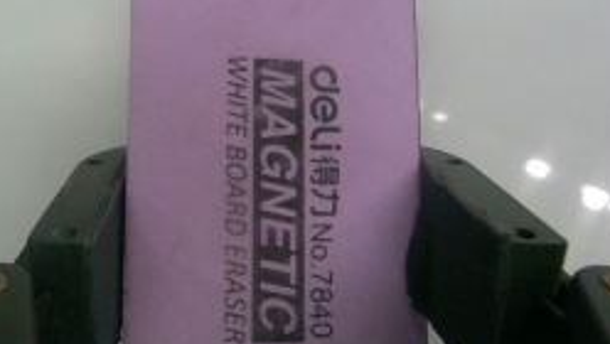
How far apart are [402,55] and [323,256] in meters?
0.036

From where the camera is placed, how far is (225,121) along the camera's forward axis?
86 mm

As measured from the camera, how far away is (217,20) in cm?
8.6

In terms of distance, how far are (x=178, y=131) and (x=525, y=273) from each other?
0.053 metres

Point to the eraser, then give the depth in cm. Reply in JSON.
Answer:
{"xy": [271, 106], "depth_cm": 8.8}

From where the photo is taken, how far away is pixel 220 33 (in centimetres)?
8.6

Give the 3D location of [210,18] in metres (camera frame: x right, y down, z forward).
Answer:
(-0.016, -0.025, 0.086)

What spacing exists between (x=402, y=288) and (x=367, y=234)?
1.0 cm

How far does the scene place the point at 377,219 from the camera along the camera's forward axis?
0.092 metres

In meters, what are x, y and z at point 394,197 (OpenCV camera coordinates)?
(0.015, 0.004, 0.093)

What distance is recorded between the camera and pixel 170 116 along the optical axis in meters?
0.084

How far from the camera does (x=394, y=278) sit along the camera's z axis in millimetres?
92

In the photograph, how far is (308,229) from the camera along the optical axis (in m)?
0.089

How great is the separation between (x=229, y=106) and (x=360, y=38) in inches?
0.98

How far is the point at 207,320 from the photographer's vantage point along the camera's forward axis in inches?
3.28
